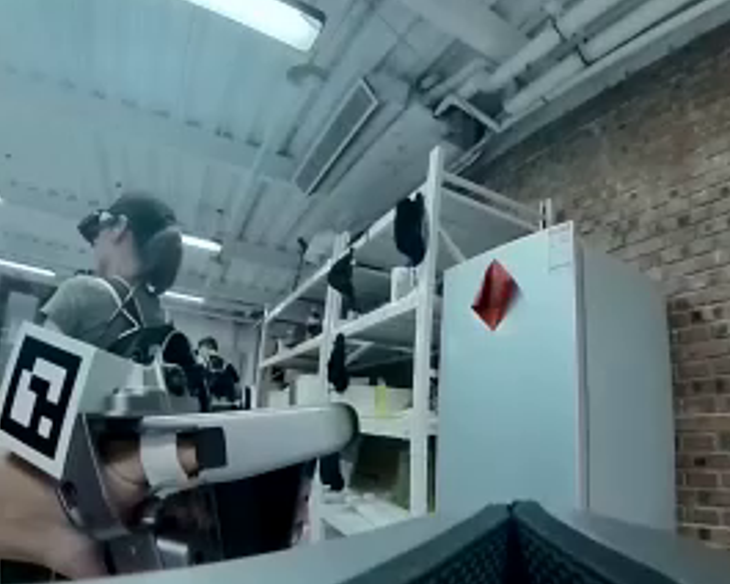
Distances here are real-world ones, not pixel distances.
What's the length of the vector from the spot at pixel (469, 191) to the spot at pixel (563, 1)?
About 1.00 m.
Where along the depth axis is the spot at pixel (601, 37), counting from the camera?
It's about 1.42 m away.
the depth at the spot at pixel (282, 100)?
I'd estimate 2.69 m.
